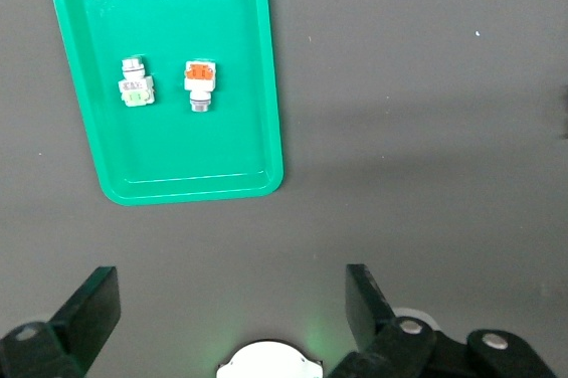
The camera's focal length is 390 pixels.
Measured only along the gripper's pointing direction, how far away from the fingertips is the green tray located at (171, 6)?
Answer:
The green tray located at (171, 6): 0.356 m.
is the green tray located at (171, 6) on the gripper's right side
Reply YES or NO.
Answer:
NO
